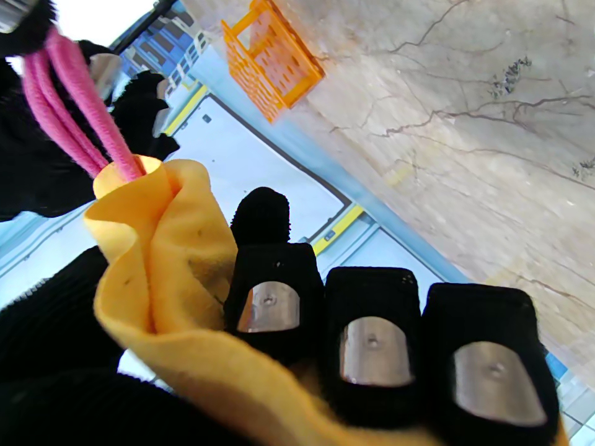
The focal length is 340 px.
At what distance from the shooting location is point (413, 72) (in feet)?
0.727

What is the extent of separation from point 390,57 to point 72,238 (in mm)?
805

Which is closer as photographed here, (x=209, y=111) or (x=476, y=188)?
(x=476, y=188)

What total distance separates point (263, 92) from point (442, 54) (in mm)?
267

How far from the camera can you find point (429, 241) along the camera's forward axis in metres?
0.482

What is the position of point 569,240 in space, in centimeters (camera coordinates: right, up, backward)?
(17.1, -1.1, -21.0)

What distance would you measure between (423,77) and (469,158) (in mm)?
67

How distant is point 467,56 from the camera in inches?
6.86

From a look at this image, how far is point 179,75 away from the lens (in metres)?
0.859

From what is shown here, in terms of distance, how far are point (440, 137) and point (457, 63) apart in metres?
0.076

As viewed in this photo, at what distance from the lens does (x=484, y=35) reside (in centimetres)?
15.6

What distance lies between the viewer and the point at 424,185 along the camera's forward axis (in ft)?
1.134

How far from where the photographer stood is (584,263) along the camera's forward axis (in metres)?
0.215

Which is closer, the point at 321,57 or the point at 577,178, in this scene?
the point at 577,178

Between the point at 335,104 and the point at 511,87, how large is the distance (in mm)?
247

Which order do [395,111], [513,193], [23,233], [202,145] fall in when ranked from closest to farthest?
[513,193] < [395,111] < [202,145] < [23,233]

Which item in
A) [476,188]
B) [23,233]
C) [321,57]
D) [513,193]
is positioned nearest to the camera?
[513,193]

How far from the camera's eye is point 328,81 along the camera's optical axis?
0.360 meters

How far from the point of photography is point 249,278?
72mm

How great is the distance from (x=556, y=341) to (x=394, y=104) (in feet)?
0.989

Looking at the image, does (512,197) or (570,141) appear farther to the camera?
(512,197)

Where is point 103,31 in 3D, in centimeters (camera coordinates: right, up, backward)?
(-52.2, 51.4, -92.4)

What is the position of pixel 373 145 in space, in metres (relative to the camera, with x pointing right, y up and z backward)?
(0.086, 0.088, -0.388)
